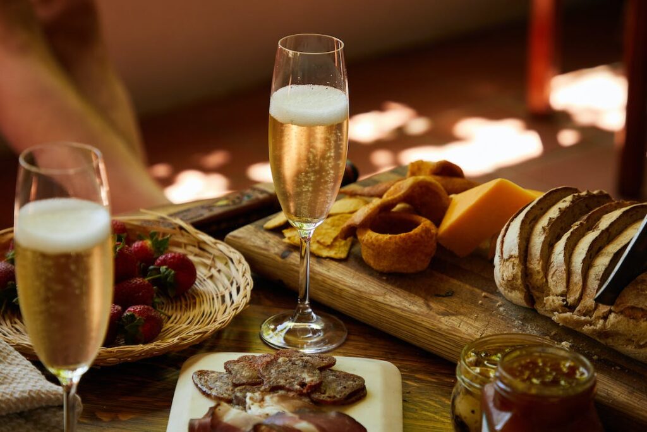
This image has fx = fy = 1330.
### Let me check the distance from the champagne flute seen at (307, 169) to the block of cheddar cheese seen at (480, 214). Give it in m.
They're about 0.182 m apart.

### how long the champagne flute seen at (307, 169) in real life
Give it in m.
Roughly 0.226 m.

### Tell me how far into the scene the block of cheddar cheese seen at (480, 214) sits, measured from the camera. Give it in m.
It's roughly 1.066 m from the lens.

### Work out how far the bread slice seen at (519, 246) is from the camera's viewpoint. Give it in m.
Looks like 0.991 m.

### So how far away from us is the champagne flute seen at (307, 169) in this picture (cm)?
I'd say 95.1 cm.

